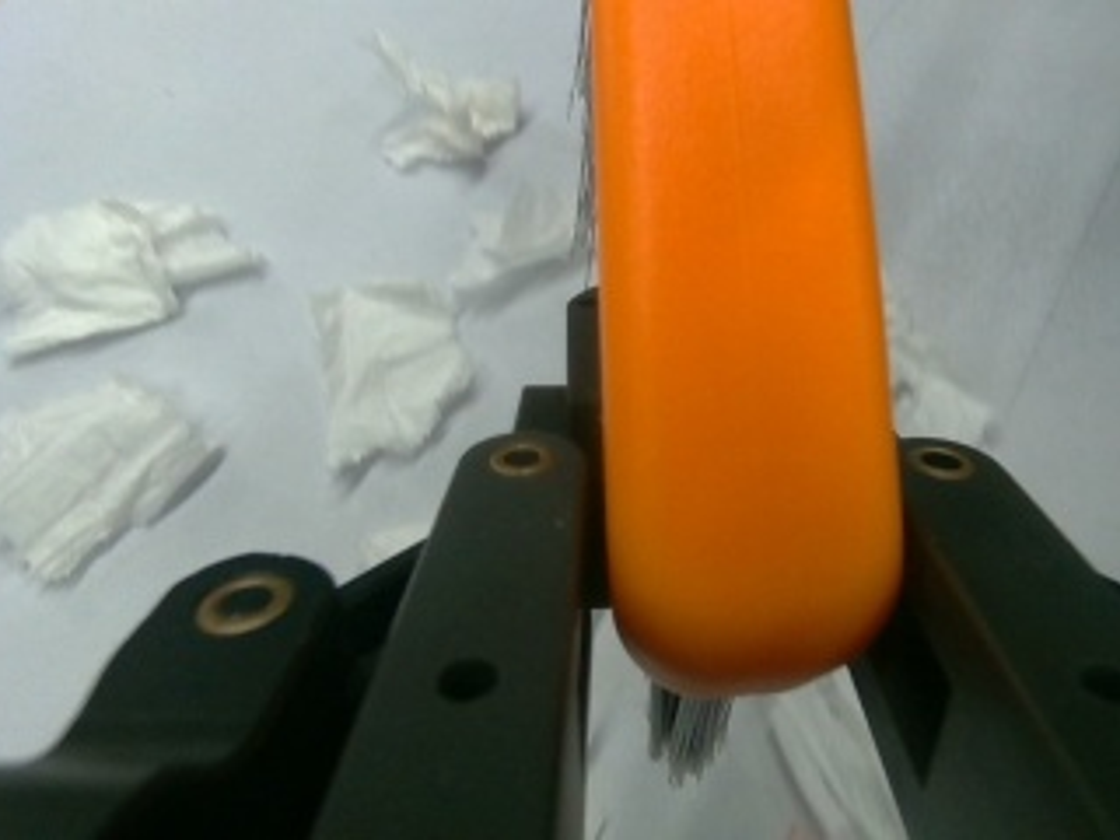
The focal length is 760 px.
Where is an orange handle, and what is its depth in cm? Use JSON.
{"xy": [754, 470], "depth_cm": 7.1}
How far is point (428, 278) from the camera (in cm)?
21.7
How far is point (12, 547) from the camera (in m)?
0.18
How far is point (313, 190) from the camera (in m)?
0.23
